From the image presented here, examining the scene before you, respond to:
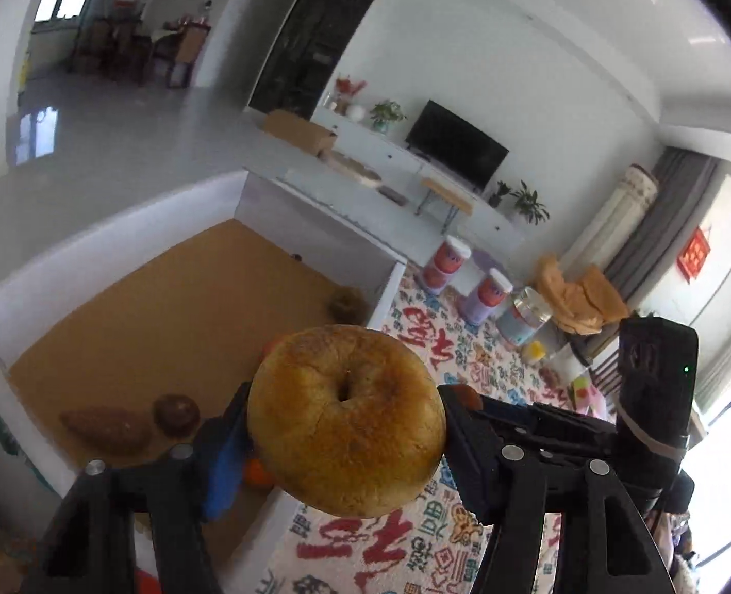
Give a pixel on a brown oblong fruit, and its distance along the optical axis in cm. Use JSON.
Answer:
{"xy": [107, 428], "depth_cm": 17.9}

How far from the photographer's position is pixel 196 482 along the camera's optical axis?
6.2 centimetres

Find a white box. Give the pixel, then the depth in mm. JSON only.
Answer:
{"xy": [107, 253], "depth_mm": 268}

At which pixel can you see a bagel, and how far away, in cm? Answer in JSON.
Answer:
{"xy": [347, 420], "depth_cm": 8.1}

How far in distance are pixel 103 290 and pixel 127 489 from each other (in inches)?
14.05

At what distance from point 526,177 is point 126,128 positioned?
3.463m

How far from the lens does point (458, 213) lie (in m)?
2.743

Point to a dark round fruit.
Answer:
(176, 414)

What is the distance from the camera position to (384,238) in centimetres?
209.1

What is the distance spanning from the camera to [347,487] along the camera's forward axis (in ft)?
0.238

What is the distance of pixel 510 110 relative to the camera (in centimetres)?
235.1

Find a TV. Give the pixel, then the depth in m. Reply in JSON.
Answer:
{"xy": [458, 142], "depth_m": 2.616}

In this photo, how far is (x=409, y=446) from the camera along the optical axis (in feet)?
0.260

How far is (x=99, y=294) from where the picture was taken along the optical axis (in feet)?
0.935

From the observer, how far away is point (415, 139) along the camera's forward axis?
271.3cm

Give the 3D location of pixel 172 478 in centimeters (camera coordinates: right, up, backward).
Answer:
(-4.7, -4.5, -5.8)

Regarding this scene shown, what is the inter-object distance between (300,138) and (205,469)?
9.778 ft

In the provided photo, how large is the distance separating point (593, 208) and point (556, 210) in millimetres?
423

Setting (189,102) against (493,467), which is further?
(189,102)

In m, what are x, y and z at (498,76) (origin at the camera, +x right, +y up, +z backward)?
(1.259, 2.029, -2.225)

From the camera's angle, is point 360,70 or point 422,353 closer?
point 422,353

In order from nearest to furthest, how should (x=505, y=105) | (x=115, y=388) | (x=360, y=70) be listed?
1. (x=115, y=388)
2. (x=505, y=105)
3. (x=360, y=70)
